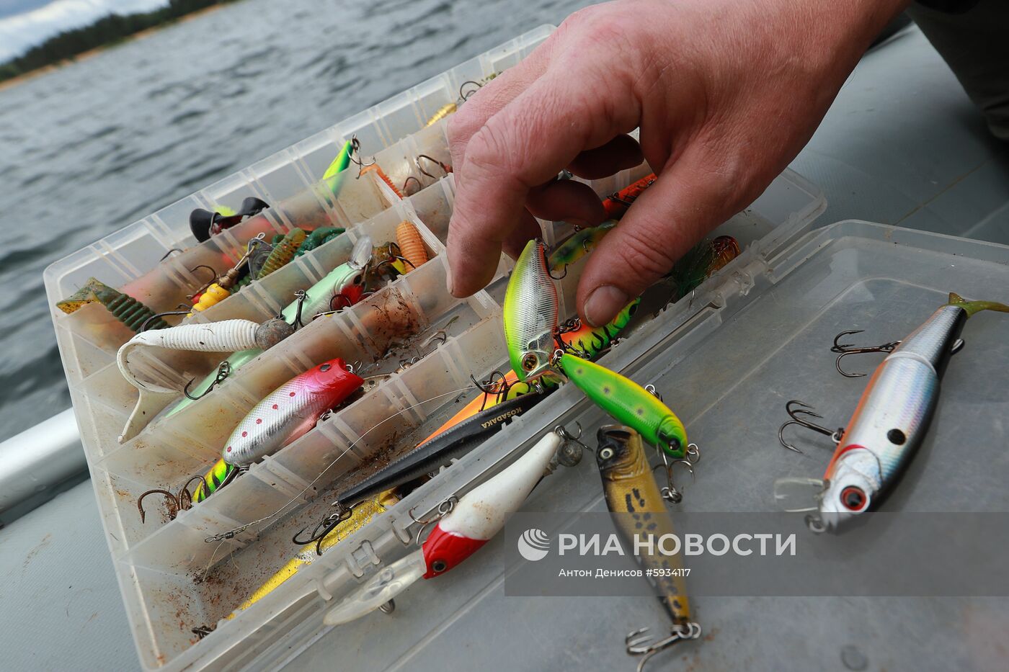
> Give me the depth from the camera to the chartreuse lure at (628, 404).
From the lens, the chartreuse lure at (628, 404) is about 23.4 centimetres away.
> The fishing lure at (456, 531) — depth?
The fishing lure at (456, 531) is at a depth of 22.1 centimetres.
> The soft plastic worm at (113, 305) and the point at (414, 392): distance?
As the crow flies, the soft plastic worm at (113, 305) to the point at (414, 392) is 18.2 centimetres.
